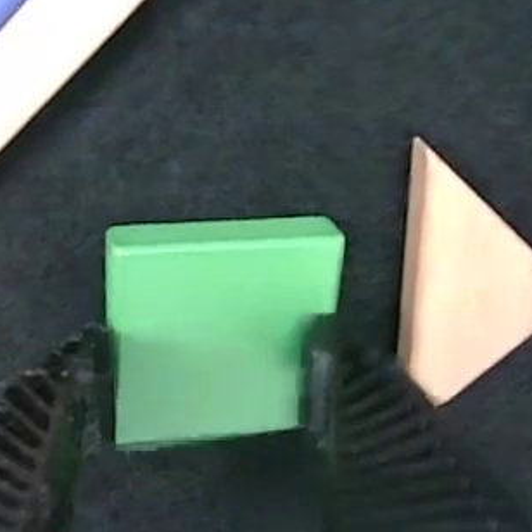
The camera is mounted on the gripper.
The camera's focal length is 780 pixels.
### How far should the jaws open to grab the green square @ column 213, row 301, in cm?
3.2

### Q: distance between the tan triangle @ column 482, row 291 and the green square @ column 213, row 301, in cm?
4.6

